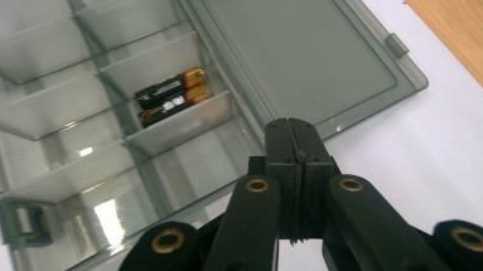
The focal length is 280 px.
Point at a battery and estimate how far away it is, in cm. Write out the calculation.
Pixel: (189, 78)
Edges: (137, 102), (204, 73)
Size in the image = sqrt((204 - 137)**2 + (102 - 73)**2) = 73 px
Actual size ~ 5.0 cm
Distance = focal length * actual size / size in the image = 280 * 5.0 / 73 = 19.2 cm
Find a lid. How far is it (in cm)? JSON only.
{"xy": [322, 69], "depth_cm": 21.9}
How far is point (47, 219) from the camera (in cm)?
16.6
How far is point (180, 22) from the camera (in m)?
0.225
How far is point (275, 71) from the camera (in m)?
0.217
